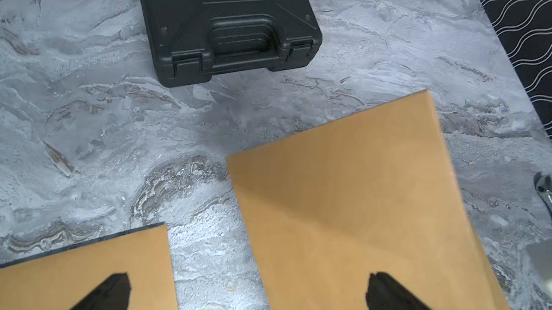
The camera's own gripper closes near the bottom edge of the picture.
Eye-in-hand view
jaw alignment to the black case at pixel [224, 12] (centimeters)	left by 3 and up by 9
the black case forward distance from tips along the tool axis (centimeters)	30
